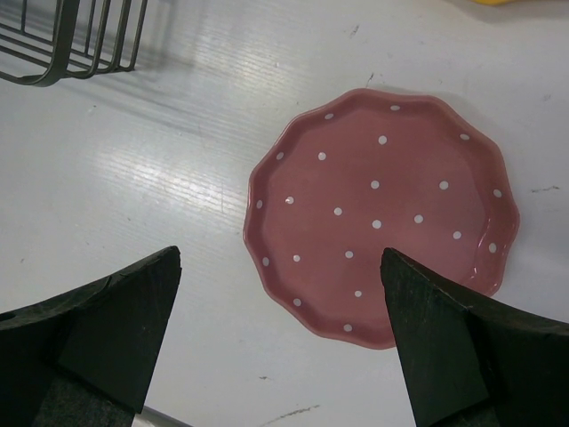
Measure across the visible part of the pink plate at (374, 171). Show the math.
Real size ~ 19.6 cm
Edges: (260, 275), (499, 151)
Apparent size = sqrt((499 - 260)**2 + (275 - 151)**2) = 269 px
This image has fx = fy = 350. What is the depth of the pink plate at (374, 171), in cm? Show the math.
Depth = focal length * real size / apparent size = 350 * 19.6 / 269 = 25.5 cm
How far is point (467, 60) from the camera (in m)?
0.243
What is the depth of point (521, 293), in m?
0.270
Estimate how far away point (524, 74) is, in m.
0.239
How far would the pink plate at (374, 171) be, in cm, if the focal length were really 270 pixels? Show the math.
Depth = focal length * real size / apparent size = 270 * 19.6 / 269 = 19.7 cm
